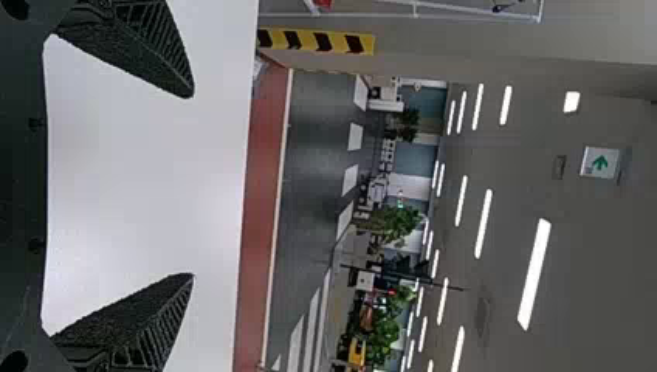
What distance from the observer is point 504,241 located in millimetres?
4935

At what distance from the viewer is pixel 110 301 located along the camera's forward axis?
0.313 m

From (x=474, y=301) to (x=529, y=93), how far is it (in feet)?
11.695

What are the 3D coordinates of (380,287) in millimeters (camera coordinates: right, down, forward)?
(1873, 3730, 12145)

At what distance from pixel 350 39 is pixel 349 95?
4.189m

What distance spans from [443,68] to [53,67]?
2.256 meters

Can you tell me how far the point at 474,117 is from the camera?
8307 millimetres

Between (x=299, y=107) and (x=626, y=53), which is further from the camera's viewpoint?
(x=299, y=107)

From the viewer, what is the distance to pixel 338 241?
7.017 m

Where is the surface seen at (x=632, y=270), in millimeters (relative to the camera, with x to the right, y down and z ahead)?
(2089, 590, 2283)

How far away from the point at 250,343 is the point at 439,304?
6.953 metres

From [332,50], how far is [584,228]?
2.685m

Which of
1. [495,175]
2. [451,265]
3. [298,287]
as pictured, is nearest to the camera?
[298,287]

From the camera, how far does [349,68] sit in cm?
249.5

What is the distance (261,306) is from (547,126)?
3.857m

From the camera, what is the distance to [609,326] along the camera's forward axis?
7.955 ft

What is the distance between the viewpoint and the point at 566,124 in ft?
11.620

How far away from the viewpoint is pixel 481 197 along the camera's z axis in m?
6.637

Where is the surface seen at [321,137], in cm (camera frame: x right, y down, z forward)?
(-9.5, -63.1, 447.8)

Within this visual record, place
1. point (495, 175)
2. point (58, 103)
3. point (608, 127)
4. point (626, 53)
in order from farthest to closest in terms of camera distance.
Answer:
point (495, 175) > point (608, 127) > point (626, 53) > point (58, 103)

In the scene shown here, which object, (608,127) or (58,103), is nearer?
(58,103)

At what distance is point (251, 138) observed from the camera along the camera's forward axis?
2472 millimetres

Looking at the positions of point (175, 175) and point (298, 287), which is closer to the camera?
point (175, 175)
